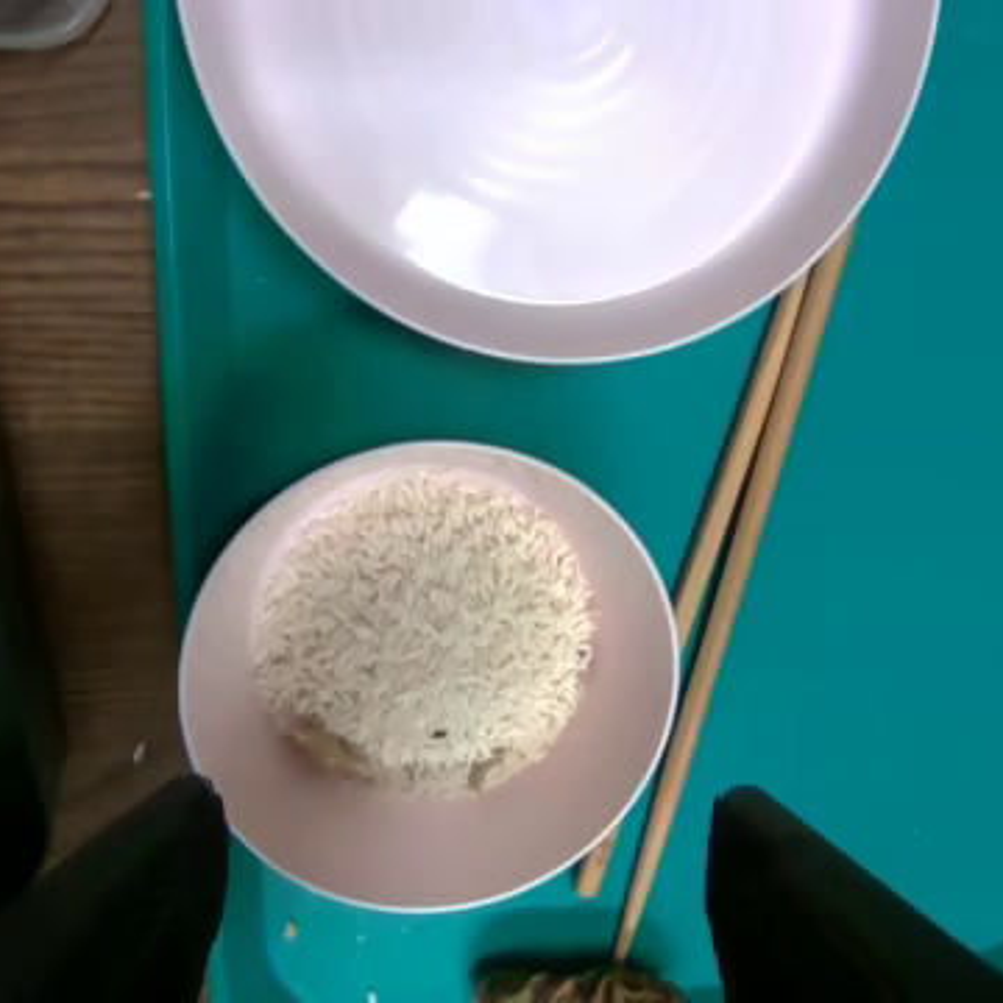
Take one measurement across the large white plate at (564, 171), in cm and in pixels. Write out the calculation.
True size ≈ 15.7 cm
Edge pixels: (249, 181), (876, 181)
Apparent size = 876 − 249 = 627 px
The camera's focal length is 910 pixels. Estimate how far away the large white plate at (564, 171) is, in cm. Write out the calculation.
Distance from the camera = focal length × true size / apparent size = 910 × 15.7 / 627 = 22.8 cm
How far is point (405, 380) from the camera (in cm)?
24.6
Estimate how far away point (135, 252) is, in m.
0.23
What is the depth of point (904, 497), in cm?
27.4
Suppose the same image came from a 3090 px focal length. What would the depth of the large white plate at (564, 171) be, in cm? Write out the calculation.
Distance from the camera = focal length × true size / apparent size = 3090 × 15.7 / 627 = 77.4 cm
